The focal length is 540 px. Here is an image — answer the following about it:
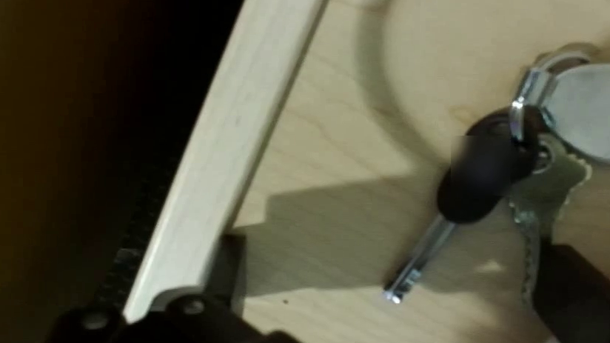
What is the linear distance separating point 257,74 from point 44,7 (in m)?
0.123

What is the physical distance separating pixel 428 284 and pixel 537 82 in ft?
0.208

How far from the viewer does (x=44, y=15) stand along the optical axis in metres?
0.219

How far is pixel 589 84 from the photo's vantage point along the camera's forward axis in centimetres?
14.1

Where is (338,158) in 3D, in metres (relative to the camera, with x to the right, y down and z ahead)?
(0.009, -0.003, 0.151)

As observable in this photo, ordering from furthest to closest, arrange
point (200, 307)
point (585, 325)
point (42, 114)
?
point (42, 114), point (585, 325), point (200, 307)

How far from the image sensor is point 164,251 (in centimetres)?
15.0

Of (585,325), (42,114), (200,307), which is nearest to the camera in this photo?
(200,307)

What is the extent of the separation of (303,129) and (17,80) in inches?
5.34

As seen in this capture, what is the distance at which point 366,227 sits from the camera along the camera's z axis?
6.12 inches

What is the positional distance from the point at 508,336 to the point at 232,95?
110 millimetres

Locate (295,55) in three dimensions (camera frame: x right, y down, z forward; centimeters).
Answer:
(-0.3, -3.0, 14.2)

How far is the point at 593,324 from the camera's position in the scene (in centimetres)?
13.1

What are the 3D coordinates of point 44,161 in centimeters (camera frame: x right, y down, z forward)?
(-14.2, -0.5, 29.5)

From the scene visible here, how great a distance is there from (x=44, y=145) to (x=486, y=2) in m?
0.232

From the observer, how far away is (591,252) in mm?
160

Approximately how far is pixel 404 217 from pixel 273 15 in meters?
0.066

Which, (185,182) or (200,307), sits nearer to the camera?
(200,307)

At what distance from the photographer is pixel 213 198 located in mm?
148

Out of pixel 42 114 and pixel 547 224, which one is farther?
pixel 42 114

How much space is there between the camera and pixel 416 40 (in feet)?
0.477

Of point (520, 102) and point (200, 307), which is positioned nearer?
point (200, 307)

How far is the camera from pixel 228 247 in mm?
144
